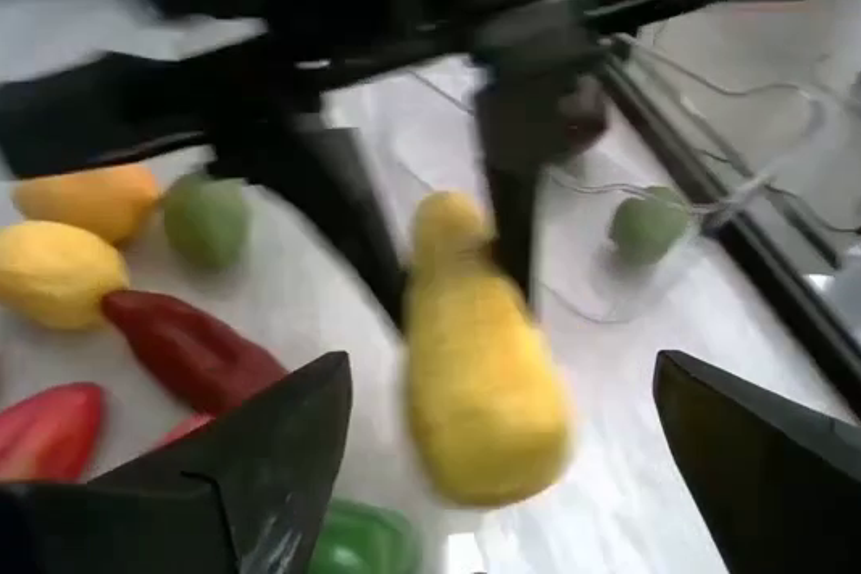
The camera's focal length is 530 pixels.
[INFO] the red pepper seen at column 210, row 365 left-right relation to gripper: Left.
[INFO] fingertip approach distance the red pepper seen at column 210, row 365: 11 centimetres.
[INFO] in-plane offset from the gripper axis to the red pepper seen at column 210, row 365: 12 centimetres left, 6 centimetres down.
